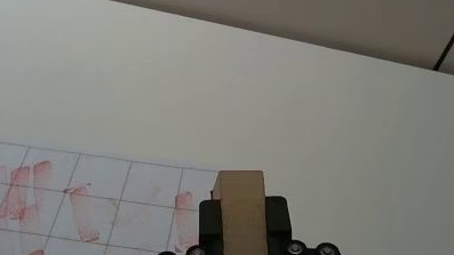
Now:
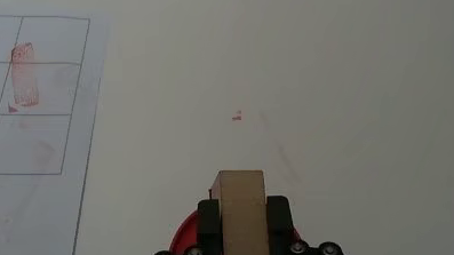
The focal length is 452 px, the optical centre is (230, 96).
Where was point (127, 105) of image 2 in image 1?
hidden
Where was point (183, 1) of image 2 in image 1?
[308, 163]
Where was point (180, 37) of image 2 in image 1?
[307, 195]
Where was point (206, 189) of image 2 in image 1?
out of view
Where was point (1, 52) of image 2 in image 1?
[168, 197]
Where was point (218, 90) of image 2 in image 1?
[341, 247]
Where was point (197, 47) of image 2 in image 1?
[321, 206]
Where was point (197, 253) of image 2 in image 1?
on the gripper
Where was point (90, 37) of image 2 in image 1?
hidden
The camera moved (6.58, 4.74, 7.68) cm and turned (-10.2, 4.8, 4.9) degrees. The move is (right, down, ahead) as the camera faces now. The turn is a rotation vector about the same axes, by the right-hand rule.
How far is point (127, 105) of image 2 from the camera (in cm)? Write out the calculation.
In image 1: hidden, so can't triangulate
Depth by eye ≈ 26.1 cm
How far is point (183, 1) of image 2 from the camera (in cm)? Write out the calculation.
In image 1: (308, 163)
Lens distortion: small
Corrected for the turn = (308, 163) rotated by (10.2, -4.8, -4.9) degrees = (271, 77)
Disparity in x = 271 − 183 = 88 px
Pixels from centre = 271 − 230 = 41 px
Depth = (focal length × move right − pixels from centre × move ahead) / disparity = (452 × 6.58 − 41 × 7.68) / 88 = (2974.16 − 314.88) / 88 = 2659.28 / 88 = 30.2 cm
